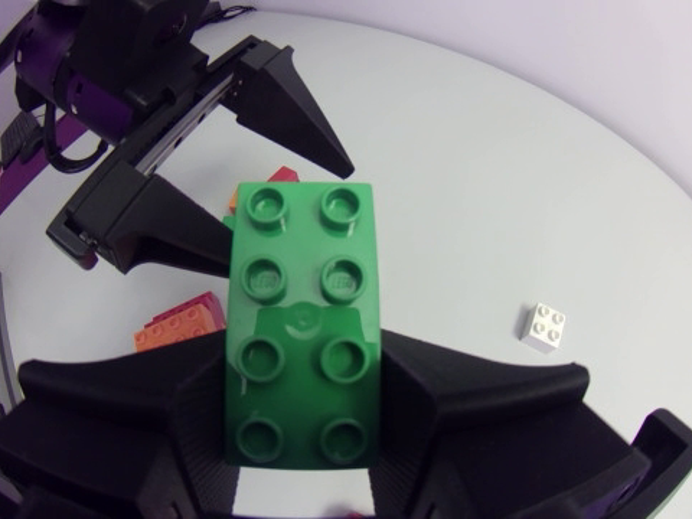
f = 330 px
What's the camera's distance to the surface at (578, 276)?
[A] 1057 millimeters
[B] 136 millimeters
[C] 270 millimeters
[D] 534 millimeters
[C]
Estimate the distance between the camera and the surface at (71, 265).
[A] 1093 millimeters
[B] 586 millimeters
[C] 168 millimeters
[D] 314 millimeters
[D]
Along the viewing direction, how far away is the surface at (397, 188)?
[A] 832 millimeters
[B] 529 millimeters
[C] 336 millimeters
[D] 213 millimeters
[C]
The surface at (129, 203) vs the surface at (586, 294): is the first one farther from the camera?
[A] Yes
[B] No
[B]
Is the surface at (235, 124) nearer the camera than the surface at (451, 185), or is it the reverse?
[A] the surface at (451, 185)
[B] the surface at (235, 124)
[A]
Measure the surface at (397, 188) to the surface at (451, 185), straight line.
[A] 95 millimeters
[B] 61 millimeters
[B]
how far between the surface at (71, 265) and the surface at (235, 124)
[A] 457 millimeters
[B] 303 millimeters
[B]
